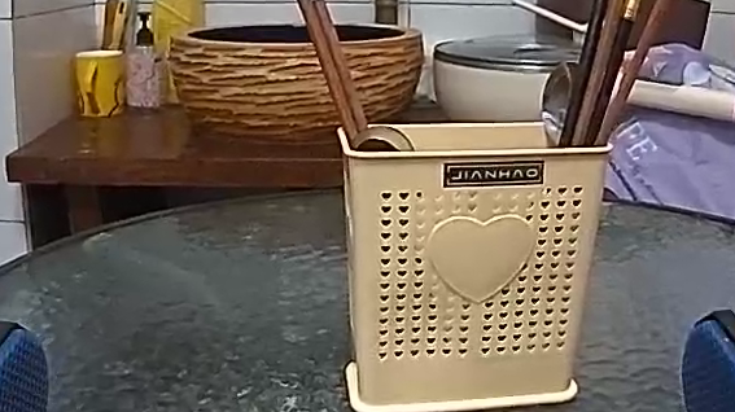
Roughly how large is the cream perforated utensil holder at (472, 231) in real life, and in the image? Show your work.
Actual size: about 16.7 cm
Edge pixels: (473, 125), (481, 409)
Size in the image = sqrt((481 - 473)^2 + (409 - 125)^2) = 284 px
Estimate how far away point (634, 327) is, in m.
0.534
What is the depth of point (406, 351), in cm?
42.3
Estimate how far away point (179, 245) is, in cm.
70.5
